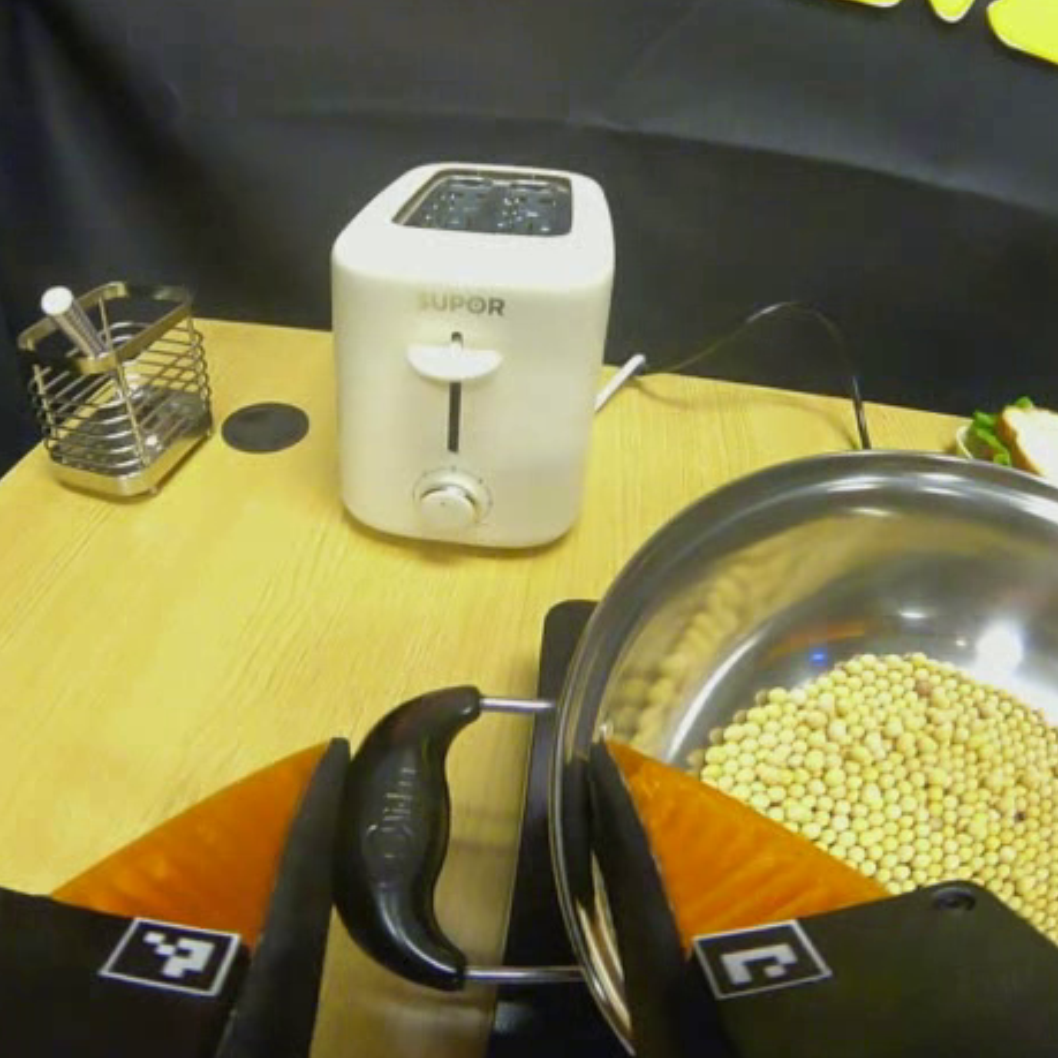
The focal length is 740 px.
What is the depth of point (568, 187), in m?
0.395
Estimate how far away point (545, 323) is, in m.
0.275
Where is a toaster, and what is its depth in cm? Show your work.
Pixel: (480, 254)
Endpoints: (335, 354), (602, 354)
Size in pixels = 602 - 335 = 267 px
True size ≈ 10.8 cm
Depth = focal length × true size / size in pixels = 740 × 10.8 / 267 = 29.9 cm
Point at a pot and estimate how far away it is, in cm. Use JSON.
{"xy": [858, 554], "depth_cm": 22.9}
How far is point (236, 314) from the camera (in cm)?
60.2
